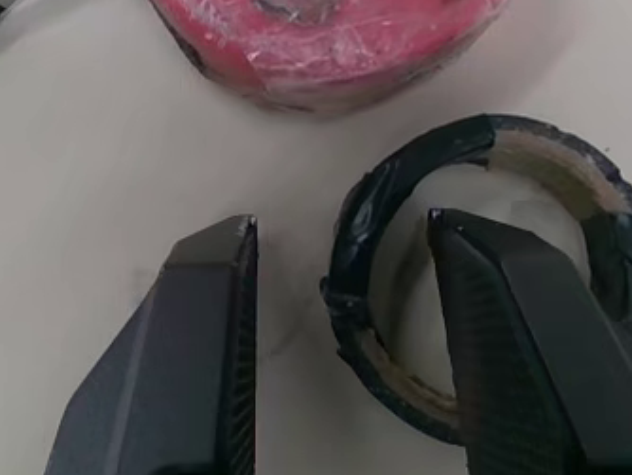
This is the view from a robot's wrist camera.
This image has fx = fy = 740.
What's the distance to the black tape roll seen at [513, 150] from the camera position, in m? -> 0.102 meters
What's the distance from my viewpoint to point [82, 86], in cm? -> 11.7 centimeters
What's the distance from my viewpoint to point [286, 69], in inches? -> 3.7 inches
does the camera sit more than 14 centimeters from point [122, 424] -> no
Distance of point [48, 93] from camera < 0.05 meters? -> no
